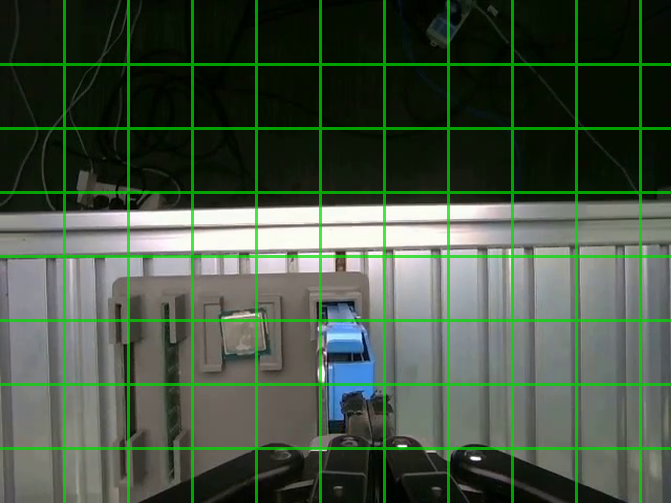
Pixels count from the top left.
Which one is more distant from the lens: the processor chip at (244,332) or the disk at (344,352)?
The processor chip.
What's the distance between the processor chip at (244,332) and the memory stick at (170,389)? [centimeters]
Estimated: 7 centimetres.
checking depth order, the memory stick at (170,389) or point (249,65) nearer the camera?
Going with the memory stick at (170,389).
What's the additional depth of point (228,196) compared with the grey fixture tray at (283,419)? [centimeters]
81 centimetres, approximately.
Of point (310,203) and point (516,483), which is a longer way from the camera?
Point (310,203) is deeper.
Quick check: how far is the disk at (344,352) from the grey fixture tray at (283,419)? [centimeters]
They're about 18 centimetres apart.
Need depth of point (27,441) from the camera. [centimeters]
Around 34 centimetres.
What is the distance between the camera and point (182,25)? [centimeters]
About 113 centimetres from the camera.
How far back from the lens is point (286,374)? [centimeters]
It's about 33 centimetres away.
